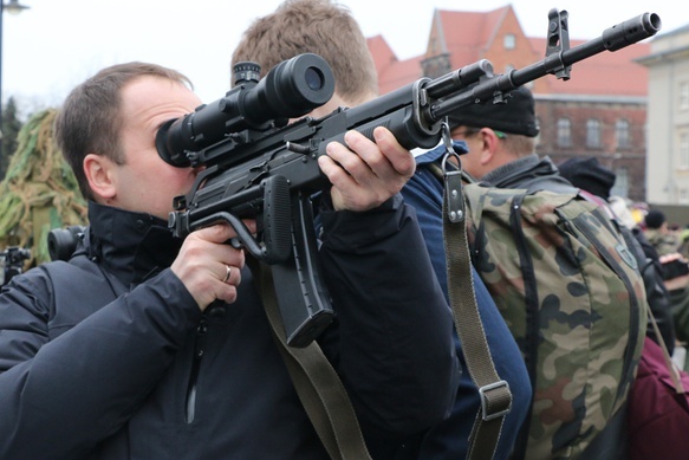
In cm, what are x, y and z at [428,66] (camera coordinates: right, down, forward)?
(656, -1275, 7673)

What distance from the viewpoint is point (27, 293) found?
2293 mm

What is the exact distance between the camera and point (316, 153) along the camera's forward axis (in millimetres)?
2045

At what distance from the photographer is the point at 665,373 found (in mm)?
3708

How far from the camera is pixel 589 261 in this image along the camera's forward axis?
3157 millimetres

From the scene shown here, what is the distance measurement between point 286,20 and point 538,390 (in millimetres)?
1369

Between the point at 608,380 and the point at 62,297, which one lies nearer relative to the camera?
the point at 62,297

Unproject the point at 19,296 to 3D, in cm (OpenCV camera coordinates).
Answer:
(-76, 16, 228)

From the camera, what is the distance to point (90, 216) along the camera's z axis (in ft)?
7.94

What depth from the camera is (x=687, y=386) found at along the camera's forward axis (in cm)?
389

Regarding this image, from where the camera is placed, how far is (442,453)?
98.9 inches

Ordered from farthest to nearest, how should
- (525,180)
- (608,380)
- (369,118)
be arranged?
(525,180), (608,380), (369,118)

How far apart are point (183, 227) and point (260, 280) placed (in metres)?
0.22

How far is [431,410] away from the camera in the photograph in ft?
7.32

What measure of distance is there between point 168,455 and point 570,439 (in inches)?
58.3

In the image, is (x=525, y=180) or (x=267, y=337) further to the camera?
(x=525, y=180)

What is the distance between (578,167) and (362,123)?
11.6 ft

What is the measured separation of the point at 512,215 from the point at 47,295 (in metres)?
1.49

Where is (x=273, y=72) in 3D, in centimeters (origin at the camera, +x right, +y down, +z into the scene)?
(-14, -32, 200)

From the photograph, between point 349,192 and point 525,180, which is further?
point 525,180

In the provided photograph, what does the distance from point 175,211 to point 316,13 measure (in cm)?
95

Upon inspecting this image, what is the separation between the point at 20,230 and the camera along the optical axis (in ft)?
21.3

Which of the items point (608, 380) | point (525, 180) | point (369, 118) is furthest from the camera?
point (525, 180)
